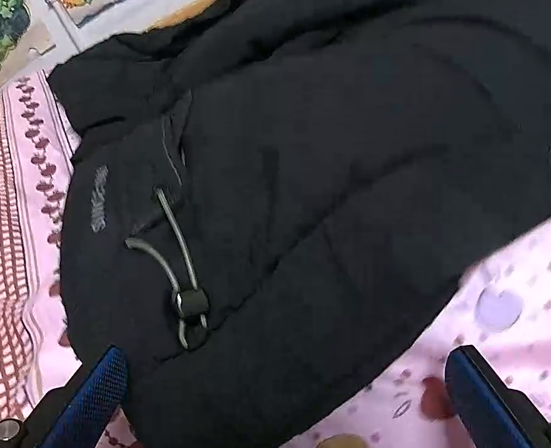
**I want to know how far pixel (205, 398) is from the camera.**
Approximately 11.2 cm.

**So which is further, pixel (22, 351) or pixel (427, 280)?**
Pixel (22, 351).

**Can you tell if pixel (52, 142) is more than 50 cm away from the camera? Write 1 for yes and 0 for no.**
0

**depth from camera for pixel (36, 368)**
Approximately 15.6 cm.

**Which is nearer to us in this shot, pixel (231, 412) or pixel (103, 225)?**
Pixel (231, 412).

**How far off is pixel (427, 280) from pixel (52, 142)?**
Approximately 43.2 cm.

